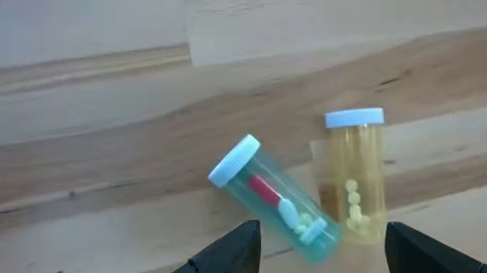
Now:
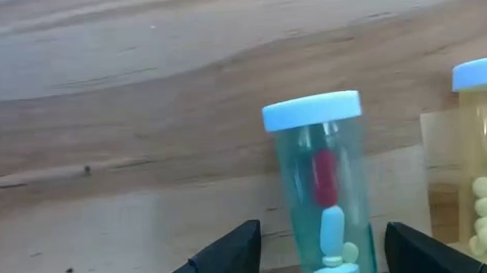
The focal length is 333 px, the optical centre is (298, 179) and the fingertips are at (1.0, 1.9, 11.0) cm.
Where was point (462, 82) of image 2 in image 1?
[331, 124]
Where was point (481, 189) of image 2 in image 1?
[350, 187]
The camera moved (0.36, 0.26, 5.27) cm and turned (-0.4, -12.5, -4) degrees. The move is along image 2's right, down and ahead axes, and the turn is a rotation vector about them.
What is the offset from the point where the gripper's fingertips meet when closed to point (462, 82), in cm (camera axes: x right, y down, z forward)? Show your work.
Same point in image 1: (331, 124)
Lens distortion: small
Without the rotation = (331, 124) rotated by (0.4, 12.5, 4) degrees = (411, 124)
Shift in x = 411 - 462 = -51 px
Pixels from centre = 411 - 298 = 113 px
Depth = (focal length * move right - pixels from centre * move ahead) / shift = (333 * 0.36 - 113 * 5.27) / (-51) = (119.88 - 595.51) / (-51) = -475.63 / (-51) = 9.3 cm
Right of the camera = (x - centre x) * depth / focal length = (462 - 298) * 9.3 / 333 = 4.6 cm
Down from the camera = (y - centre y) * depth / focal length = (82 - 179) * 9.3 / 333 = -2.7 cm
From the fingertips = (right, down, depth) - fingertips = (4.6, -2.7, 9.3) - (1.0, 1.9, 11.0) = (3.6, -4.6, -1.7) cm
Between the fingers? no
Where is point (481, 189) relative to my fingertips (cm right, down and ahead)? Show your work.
Same point in image 1: (350, 187)
Lens distortion: small
Without the rotation = (350, 187) rotated by (0.4, 12.5, 4) degrees = (428, 192)
Shift in x = 428 - 481 = -53 px
Pixels from centre = 428 - 298 = 130 px
Depth = (focal length * move right - pixels from centre * move ahead) / shift = (333 * 0.36 - 130 * 5.27) / (-53) = (119.88 - 685.1) / (-53) = -565.22 / (-53) = 10.7 cm
Right of the camera = (x - centre x) * depth / focal length = (481 - 298) * 10.7 / 333 = 5.9 cm
Down from the camera = (y - centre y) * depth / focal length = (189 - 179) * 10.7 / 333 = 0.3 cm
From the fingertips = (right, down, depth) - fingertips = (5.9, 0.3, 10.7) - (1.0, 1.9, 11.0) = (4.9, -1.6, -0.3) cm
Between the fingers? maybe
